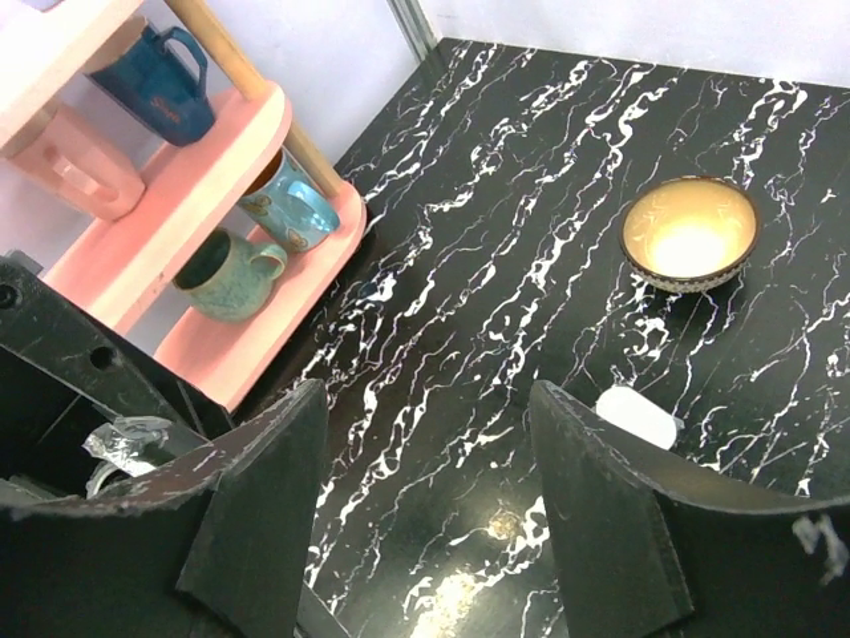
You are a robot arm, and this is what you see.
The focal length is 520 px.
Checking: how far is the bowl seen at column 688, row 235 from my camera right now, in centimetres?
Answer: 48.0
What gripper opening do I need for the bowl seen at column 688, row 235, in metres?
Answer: 0.111
